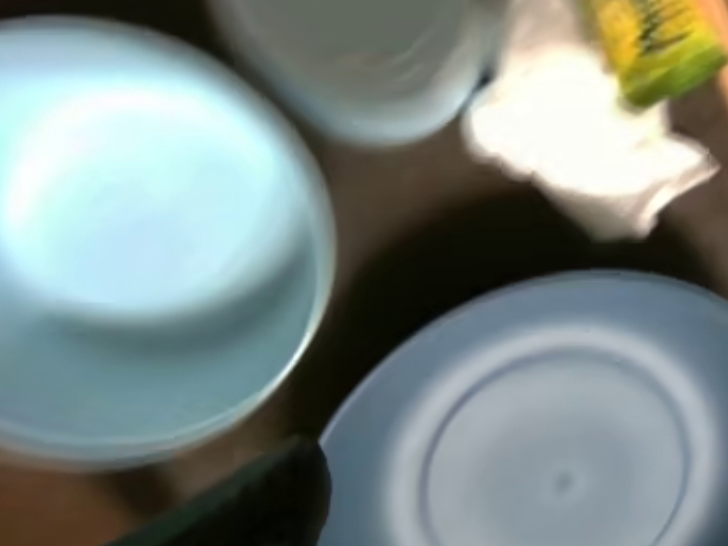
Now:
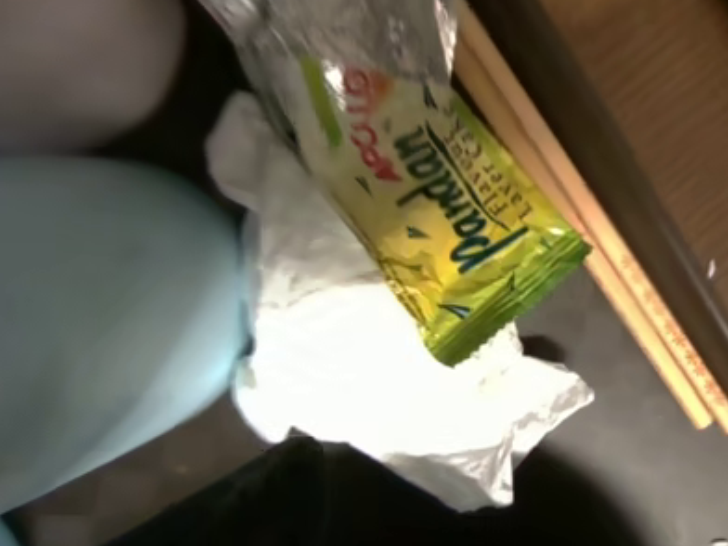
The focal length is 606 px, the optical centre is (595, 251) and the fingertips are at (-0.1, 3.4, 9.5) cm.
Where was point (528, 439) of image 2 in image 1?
[661, 198]
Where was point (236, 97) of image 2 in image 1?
out of view
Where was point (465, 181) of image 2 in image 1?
out of view
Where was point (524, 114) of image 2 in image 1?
out of view
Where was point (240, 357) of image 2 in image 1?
[478, 88]
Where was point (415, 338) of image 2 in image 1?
[607, 92]
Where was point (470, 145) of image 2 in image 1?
out of view
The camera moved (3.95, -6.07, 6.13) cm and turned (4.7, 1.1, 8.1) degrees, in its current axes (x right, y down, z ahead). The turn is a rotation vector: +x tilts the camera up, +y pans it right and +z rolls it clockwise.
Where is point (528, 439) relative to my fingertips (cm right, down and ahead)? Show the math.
In image 1: (661, 198)
Lens distortion: small
Corrected for the turn = (661, 198) rotated by (-4.7, -1.1, -8.1) degrees = (644, 240)
Disparity in y = 240 − 439 = -199 px
Pixels from centre = 240 − 251 = -11 px
Depth = (focal length × move down − pixels from centre × move ahead) / disparity = (606 × (-6.07) − (-11) × 6.13) / (-199) = (-3678.42 − (-67.43)) / (-199) = -3610.99 / (-199) = 18.1 cm
Right of the camera = (x − centre x) × depth / focal length = (528 − 595) × 18.1 / 606 = -2.0 cm
Down from the camera = (y − centre y) × depth / focal length = (439 − 251) × 18.1 / 606 = 5.6 cm
From the fingertips = (right, down, depth) − fingertips = (-2.0, 5.6, 18.1) − (-0.1, 3.4, 9.5) = (-1.9, 2.2, 8.6) cm
Is that point where the fingertips would close? no
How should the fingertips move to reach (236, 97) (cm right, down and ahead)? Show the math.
In image 1: out of view, so can't triangulate
Depth ≈ 14.9 cm
Right of the camera = (x − centre x) × depth / focal length = (236 − 595) × 14.9 / 606 = -8.8 cm
Down from the camera = (y − centre y) × depth / focal length = (97 − 251) × 14.9 / 606 = -3.8 cm
From the fingertips = (right, down, depth) − fingertips = (-8.8, -3.8, 14.9) − (-0.1, 3.4, 9.5) = (-8.7, -7.2, 5.4) cm
Is that point where the fingertips would close? no
